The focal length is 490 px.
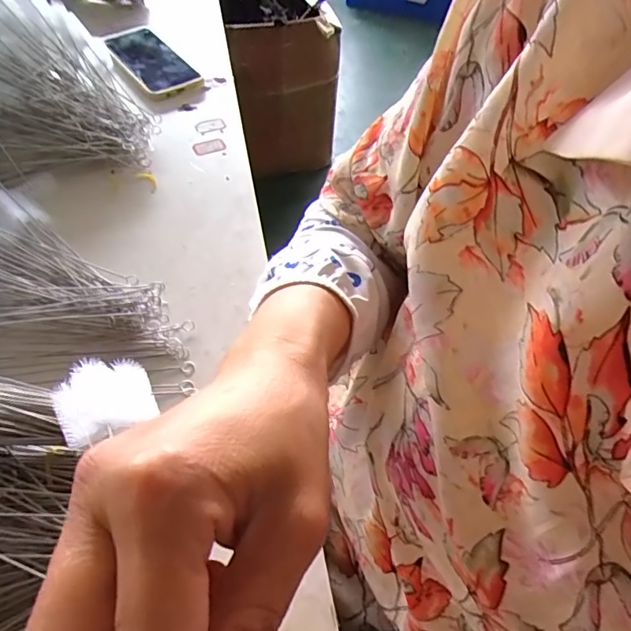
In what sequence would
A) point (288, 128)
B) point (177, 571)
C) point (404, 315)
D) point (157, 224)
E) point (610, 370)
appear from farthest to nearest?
point (288, 128) → point (157, 224) → point (404, 315) → point (610, 370) → point (177, 571)

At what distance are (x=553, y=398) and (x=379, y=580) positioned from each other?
18.8cm

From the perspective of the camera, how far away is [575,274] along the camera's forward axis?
6.42 inches

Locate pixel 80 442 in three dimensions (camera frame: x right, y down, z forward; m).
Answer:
(-0.102, 0.055, 0.214)

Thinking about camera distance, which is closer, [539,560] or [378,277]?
[539,560]

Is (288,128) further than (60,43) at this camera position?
Yes

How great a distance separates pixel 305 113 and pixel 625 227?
4.756ft

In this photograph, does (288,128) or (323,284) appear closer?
(323,284)

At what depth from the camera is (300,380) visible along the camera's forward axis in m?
0.171

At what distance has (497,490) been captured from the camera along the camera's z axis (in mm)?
192

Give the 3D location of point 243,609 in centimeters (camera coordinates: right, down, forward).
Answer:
(-1.9, 7.6, 12.8)

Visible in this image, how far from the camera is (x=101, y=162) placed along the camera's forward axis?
50.9 centimetres

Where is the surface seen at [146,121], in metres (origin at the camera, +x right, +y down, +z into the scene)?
(-0.190, -0.218, 0.553)

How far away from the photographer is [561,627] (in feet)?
0.565

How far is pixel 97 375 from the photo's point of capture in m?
0.247

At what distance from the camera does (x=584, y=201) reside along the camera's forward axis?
0.546ft

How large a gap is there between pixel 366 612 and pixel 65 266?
14.08 inches

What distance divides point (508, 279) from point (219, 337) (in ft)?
0.910

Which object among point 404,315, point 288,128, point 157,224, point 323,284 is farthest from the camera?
point 288,128

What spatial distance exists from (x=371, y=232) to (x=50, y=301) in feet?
0.878

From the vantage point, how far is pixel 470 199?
0.189 metres

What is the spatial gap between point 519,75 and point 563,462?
5.25 inches

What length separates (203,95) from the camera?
2.043ft
